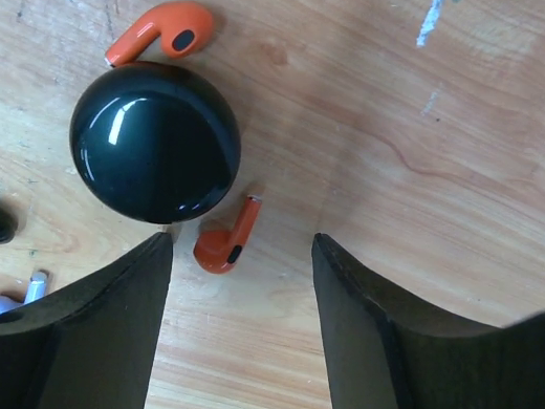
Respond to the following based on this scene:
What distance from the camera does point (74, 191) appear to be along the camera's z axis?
0.140 metres

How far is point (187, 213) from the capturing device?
0.123 m

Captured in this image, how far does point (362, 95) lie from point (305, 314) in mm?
95

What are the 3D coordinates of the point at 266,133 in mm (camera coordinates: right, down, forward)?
(-2, -23, 131)

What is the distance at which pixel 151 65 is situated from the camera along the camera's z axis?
10.6 cm

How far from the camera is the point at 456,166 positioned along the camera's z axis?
14.0 cm

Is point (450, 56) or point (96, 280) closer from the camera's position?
point (96, 280)

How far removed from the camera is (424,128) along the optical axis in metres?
0.132

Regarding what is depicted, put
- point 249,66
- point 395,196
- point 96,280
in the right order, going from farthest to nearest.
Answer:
point 395,196 → point 249,66 → point 96,280

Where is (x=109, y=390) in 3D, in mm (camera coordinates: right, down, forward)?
(-35, 40, 88)

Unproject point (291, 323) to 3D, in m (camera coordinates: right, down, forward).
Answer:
(0.008, 0.051, 0.178)

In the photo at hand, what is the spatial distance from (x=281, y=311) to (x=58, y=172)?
4.03 inches

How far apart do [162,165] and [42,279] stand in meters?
0.082

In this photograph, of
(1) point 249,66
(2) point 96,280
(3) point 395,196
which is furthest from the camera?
(3) point 395,196

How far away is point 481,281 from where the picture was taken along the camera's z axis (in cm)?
16.8

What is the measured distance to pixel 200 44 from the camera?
0.106 m

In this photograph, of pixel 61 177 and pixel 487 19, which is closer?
pixel 487 19

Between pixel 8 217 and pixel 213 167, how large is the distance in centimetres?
8.2

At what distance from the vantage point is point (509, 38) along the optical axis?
0.118 metres

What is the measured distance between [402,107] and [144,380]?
112mm

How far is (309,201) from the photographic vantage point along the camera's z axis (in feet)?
0.476

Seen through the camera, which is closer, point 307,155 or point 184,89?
point 184,89

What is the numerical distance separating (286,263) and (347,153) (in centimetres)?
5.0
